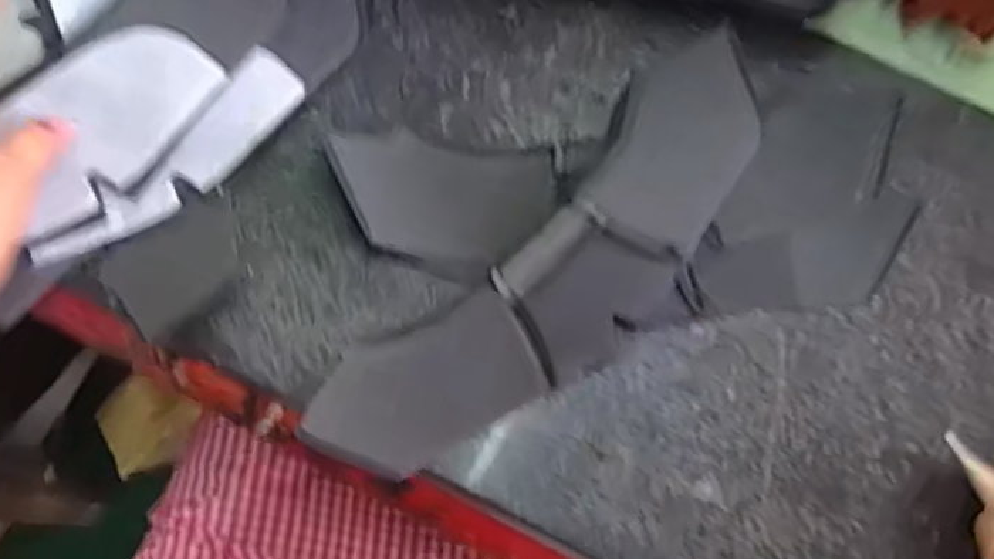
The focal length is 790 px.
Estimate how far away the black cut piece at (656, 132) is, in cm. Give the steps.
Edges: (730, 35), (629, 241)
True size ≈ 12.3 cm
Size in pixels = √((730 − 629)² + (241 − 35)²) = 229 px
Distance from the camera = focal length × true size ÷ size in pixels = 790 × 12.3 ÷ 229 = 42.4 cm
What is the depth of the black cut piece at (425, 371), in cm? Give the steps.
Edges: (314, 448), (522, 323)
True size ≈ 12.5 cm
Size in pixels = √((522 − 314)² + (448 − 323)²) = 243 px
Distance from the camera = focal length × true size ÷ size in pixels = 790 × 12.5 ÷ 243 = 40.6 cm
